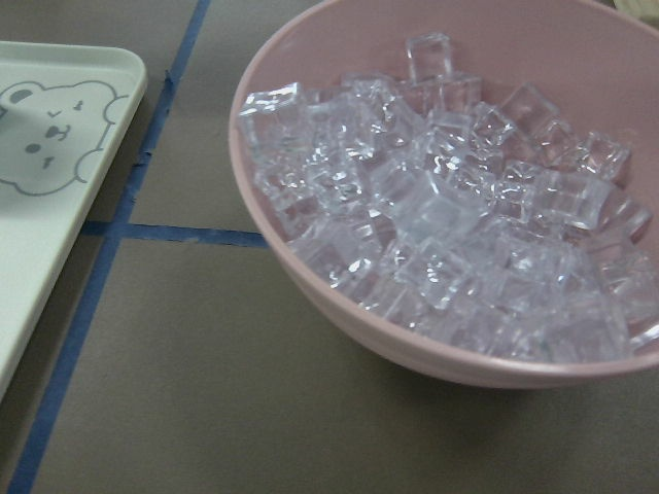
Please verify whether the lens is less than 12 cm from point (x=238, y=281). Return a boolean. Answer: False
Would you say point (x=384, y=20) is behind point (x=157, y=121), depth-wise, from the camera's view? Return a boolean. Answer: False
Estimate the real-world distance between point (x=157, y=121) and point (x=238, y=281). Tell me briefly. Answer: Around 13.8 cm, point to point.
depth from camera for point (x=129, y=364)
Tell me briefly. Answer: Roughly 22.9 cm from the viewpoint.
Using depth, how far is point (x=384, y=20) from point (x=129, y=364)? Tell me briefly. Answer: Somewhere around 21.0 cm.
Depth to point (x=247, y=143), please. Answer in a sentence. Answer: That's 18.3 cm.
